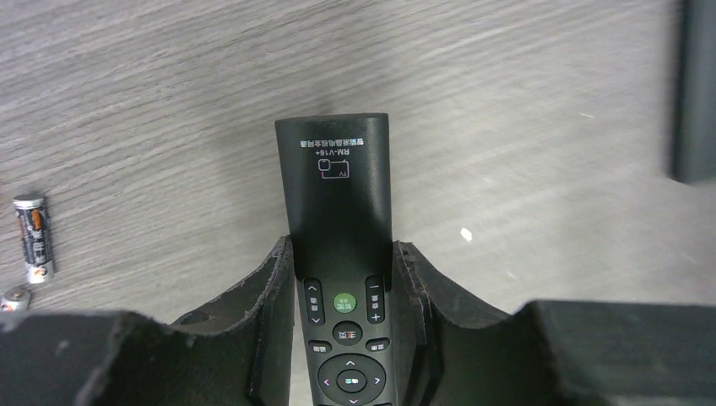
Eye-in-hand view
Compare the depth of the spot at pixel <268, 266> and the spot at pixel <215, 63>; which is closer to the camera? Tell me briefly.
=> Going with the spot at pixel <268, 266>.
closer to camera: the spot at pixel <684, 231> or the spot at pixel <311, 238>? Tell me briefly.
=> The spot at pixel <311, 238> is nearer the lens.
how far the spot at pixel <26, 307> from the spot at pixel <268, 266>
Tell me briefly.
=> My estimate is 160 mm.
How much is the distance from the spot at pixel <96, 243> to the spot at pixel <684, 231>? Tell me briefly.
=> Around 311 mm, point to point.
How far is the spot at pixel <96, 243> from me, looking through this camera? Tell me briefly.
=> Roughly 178 mm from the viewpoint.
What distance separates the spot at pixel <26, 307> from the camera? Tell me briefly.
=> Approximately 182 mm.
